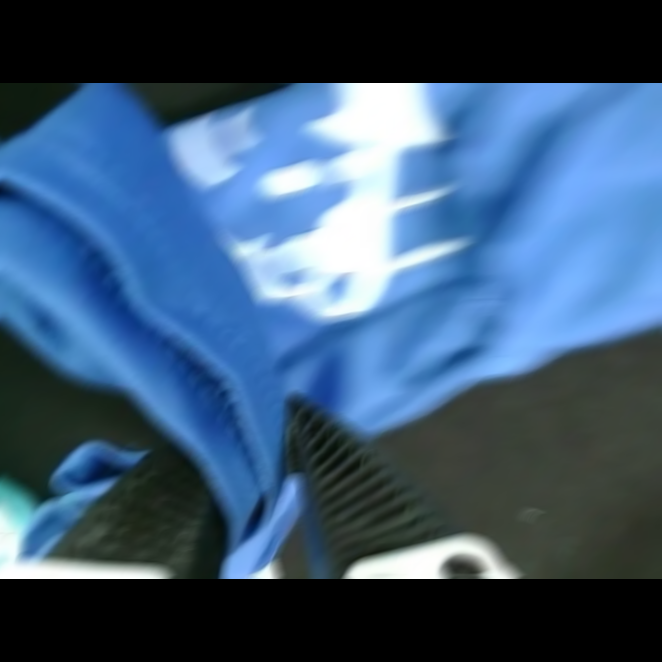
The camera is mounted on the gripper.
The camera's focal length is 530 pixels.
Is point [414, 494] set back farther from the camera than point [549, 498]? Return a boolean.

false

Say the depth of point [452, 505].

Roughly 0.221 m.

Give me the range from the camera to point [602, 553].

0.226 m, roughly.

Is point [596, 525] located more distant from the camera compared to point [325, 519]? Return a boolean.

true

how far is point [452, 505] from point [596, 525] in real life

Roughly 0.059 m in a straight line.

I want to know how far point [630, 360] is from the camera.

Around 0.205 m.

